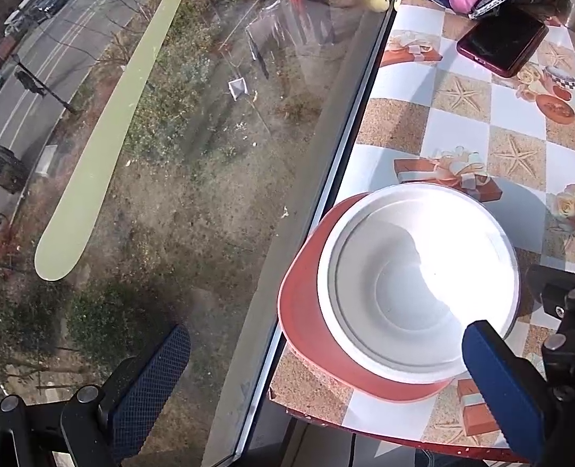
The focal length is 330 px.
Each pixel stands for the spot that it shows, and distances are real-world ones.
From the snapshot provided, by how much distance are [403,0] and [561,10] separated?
253mm

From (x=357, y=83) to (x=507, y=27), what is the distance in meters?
0.514

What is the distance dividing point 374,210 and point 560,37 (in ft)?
1.299

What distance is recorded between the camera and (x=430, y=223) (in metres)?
0.209

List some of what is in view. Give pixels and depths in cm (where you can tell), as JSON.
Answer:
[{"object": "red plate", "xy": [307, 319], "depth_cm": 21.0}, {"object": "white bowl", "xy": [418, 282], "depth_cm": 22.0}, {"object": "window", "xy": [121, 133]}]

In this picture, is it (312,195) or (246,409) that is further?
(312,195)

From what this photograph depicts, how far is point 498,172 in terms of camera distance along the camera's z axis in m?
0.244

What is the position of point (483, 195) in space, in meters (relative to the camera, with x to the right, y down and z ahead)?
(0.166, -0.033, 0.242)

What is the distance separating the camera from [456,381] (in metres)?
0.205

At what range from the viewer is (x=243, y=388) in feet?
2.045

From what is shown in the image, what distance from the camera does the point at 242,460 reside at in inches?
21.95

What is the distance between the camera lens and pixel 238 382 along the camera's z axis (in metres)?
0.628

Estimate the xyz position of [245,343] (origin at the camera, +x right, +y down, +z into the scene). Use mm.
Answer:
(-92, 226, 652)

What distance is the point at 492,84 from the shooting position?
270 millimetres

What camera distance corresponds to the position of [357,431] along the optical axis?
21.7cm

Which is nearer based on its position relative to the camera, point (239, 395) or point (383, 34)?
point (239, 395)

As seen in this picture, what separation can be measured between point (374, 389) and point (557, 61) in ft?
1.368

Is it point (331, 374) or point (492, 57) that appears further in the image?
point (492, 57)
